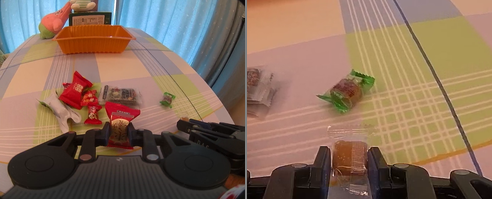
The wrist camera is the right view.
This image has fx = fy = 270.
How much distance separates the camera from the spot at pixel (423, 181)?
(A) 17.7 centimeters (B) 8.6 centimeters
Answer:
(B) 8.6 centimeters
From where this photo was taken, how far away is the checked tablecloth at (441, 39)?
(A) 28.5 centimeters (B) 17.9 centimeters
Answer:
(A) 28.5 centimeters
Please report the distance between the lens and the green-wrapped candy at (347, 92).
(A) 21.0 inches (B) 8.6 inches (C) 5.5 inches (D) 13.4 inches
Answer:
(B) 8.6 inches
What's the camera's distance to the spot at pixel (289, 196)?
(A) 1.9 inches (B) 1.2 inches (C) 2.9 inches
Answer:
(C) 2.9 inches
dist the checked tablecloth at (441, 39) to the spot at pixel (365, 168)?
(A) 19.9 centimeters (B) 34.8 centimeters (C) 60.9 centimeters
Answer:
(A) 19.9 centimeters
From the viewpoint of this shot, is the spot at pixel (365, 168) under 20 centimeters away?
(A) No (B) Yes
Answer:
(B) Yes
